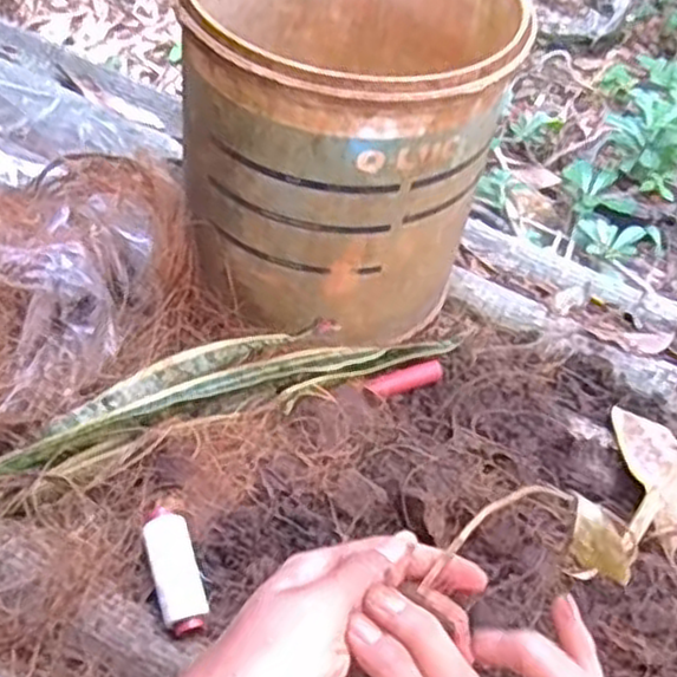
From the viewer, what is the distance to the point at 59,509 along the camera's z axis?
418mm

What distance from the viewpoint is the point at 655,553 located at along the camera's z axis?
1.484 ft

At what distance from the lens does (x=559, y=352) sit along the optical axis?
0.55 meters

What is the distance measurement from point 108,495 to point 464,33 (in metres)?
0.33

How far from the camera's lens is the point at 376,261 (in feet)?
1.53

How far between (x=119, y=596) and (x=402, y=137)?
254 mm

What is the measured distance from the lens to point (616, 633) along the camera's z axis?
1.381ft

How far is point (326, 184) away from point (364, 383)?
0.13 metres

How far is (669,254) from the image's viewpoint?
2052 mm

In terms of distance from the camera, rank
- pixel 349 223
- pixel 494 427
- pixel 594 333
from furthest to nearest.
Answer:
pixel 594 333 → pixel 494 427 → pixel 349 223

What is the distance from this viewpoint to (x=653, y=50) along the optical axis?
2.49 meters

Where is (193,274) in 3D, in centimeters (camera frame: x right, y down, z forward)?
(-8.4, -3.7, 49.7)

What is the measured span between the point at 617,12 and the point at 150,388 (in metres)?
2.33

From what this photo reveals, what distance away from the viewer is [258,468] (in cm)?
43.7

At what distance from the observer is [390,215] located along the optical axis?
44.1cm

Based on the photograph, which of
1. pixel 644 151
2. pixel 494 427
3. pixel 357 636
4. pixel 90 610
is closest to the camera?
pixel 357 636

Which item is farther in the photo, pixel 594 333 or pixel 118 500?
pixel 594 333

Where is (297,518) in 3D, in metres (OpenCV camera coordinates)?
(-0.021, 0.091, 0.433)

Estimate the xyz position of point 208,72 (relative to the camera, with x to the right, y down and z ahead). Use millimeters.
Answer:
(-63, -128, 417)

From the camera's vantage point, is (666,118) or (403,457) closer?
(403,457)

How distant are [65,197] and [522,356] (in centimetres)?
30.3

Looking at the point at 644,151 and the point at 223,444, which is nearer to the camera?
the point at 223,444

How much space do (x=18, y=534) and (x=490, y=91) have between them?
314 millimetres
